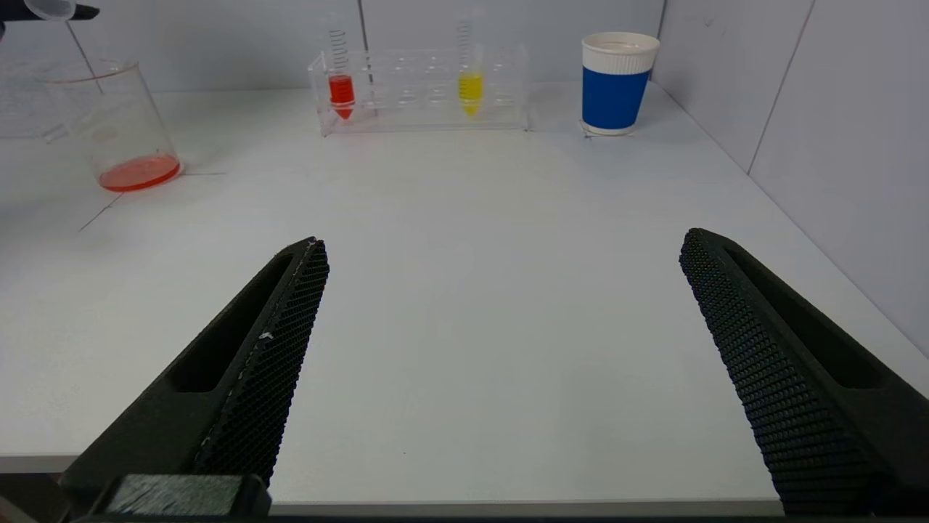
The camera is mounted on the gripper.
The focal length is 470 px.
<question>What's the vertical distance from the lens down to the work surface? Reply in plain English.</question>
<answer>The lens's height over the work surface is 8.6 inches.</answer>
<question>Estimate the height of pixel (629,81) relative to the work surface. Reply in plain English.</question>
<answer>Relative to the work surface, the height of pixel (629,81) is 2.5 inches.</answer>
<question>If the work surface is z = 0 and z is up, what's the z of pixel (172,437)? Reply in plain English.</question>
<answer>Pixel (172,437) is 6.2 inches above the work surface.</answer>
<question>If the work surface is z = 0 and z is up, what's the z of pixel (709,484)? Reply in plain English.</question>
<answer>Measured up from the work surface, pixel (709,484) is at 0.0 inches.</answer>
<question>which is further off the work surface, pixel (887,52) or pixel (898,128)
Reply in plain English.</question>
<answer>The one that's higher is pixel (887,52).</answer>
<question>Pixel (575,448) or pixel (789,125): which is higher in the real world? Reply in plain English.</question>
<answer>The one that's higher is pixel (789,125).</answer>
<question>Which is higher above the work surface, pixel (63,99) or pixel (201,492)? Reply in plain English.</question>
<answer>Of pixel (63,99) and pixel (201,492), pixel (201,492) is higher.</answer>
